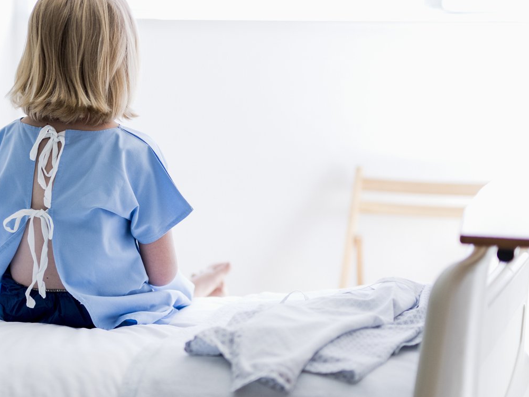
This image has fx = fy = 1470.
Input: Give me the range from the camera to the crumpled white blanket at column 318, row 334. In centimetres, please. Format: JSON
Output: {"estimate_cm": 231}
